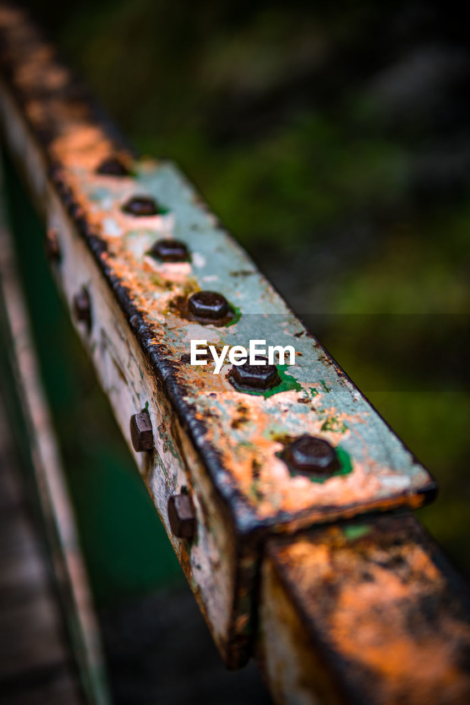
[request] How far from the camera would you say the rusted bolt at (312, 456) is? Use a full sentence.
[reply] Judging by eye, the rusted bolt at (312, 456) is 0.411 m from the camera.
